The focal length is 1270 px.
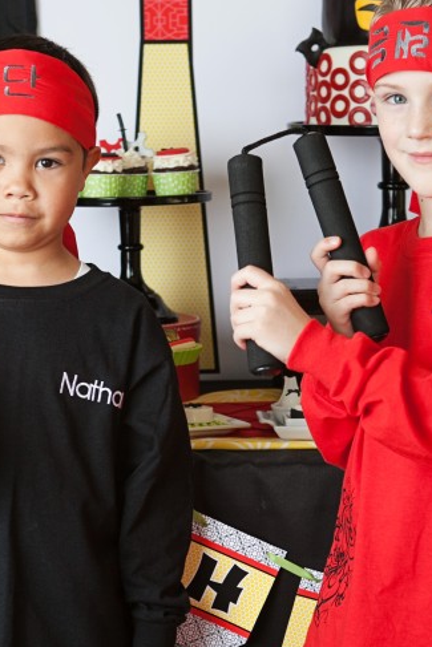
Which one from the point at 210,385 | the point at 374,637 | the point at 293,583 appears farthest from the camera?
the point at 210,385

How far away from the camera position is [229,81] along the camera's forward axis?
2333mm

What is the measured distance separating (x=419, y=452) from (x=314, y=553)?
465 millimetres

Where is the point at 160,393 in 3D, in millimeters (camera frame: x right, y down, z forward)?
(-63, 80, 1437)

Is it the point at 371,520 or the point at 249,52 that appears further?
the point at 249,52

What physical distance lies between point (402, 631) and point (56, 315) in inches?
19.8

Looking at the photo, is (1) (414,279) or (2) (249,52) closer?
(1) (414,279)

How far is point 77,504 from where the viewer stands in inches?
54.5

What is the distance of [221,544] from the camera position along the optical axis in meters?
1.64

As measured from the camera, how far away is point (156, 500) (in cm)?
143

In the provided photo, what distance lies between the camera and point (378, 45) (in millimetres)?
1336

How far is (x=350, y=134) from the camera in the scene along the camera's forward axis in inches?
80.7

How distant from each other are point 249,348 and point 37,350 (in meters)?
0.25

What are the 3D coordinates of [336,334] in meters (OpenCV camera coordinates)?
(0.12, 0.01, 1.31)

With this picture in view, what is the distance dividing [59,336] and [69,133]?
0.74 ft

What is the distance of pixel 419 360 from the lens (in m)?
1.35

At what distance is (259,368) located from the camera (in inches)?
48.7

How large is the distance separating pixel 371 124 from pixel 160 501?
86cm

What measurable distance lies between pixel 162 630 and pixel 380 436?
38cm

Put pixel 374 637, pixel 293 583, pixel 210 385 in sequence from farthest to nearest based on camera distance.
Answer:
1. pixel 210 385
2. pixel 293 583
3. pixel 374 637

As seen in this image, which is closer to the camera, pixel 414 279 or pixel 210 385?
pixel 414 279

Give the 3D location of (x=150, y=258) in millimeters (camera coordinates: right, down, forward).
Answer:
(-121, -121, 2357)

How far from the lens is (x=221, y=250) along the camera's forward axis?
7.77 feet
